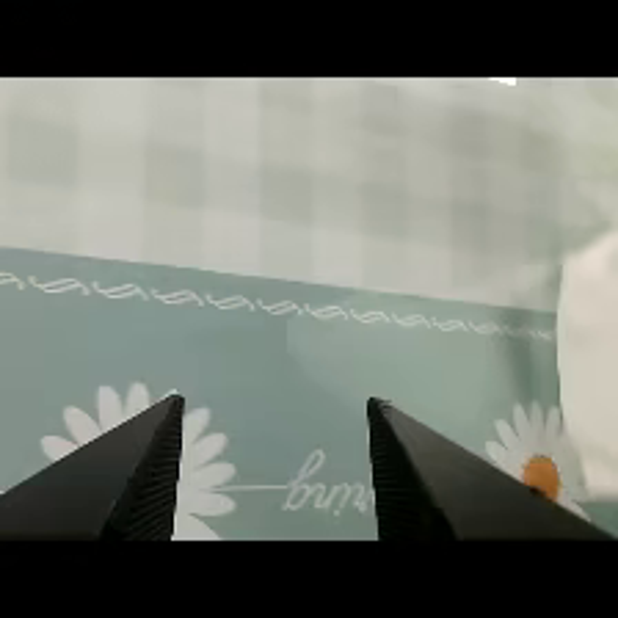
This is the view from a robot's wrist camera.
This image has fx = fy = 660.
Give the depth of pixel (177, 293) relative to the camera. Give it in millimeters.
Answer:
401
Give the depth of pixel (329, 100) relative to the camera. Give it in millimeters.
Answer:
465
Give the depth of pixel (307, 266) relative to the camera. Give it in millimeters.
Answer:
441
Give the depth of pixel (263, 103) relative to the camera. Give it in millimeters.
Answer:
443
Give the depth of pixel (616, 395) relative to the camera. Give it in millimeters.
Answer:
547
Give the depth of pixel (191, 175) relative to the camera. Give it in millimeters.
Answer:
414
